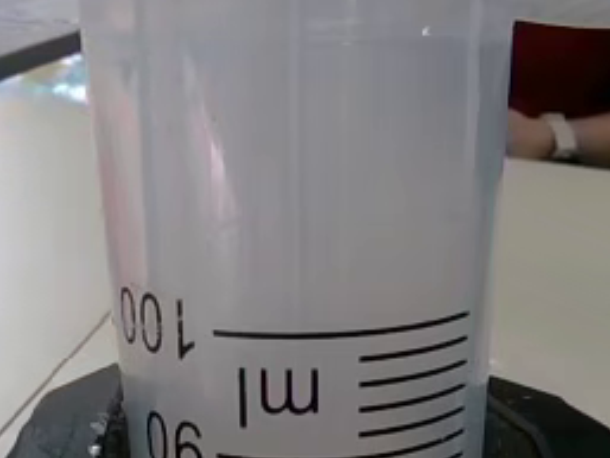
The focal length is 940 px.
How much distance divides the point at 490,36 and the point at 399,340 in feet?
0.083

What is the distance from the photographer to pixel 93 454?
0.242 feet

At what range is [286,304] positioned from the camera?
7.3 cm

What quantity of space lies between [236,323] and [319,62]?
0.021 m

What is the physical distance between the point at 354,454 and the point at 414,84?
1.16 inches

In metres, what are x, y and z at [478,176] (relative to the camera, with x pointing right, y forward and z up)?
(0.014, 0.079, 0.004)

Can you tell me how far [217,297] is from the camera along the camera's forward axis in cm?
7.4

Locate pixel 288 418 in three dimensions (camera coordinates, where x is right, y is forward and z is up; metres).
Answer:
(-0.001, 0.074, -0.015)

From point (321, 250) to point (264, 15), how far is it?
0.059 feet

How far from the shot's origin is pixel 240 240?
7.3 cm

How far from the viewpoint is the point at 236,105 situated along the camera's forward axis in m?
0.072

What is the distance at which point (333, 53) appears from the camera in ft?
0.236

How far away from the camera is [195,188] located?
7.4 cm

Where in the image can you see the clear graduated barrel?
[300,229]

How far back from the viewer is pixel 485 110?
0.263 feet
